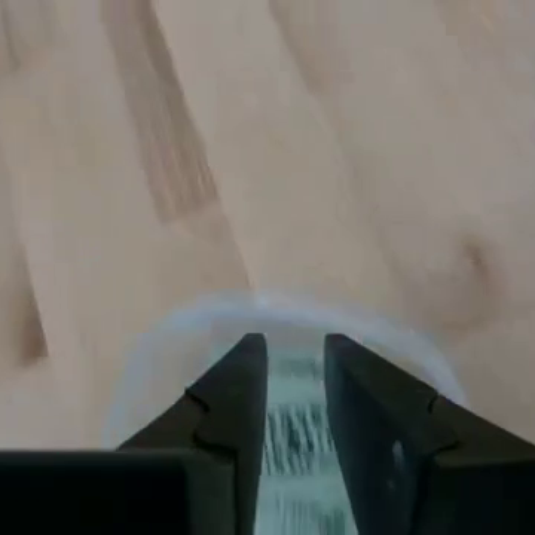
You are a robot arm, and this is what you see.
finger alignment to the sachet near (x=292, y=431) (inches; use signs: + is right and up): [+0.2, -1.9]
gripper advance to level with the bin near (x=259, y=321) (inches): 2.4
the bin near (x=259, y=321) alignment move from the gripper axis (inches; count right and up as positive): [-0.2, -0.9]
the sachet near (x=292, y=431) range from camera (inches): 6.2
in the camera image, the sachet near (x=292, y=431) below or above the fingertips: below
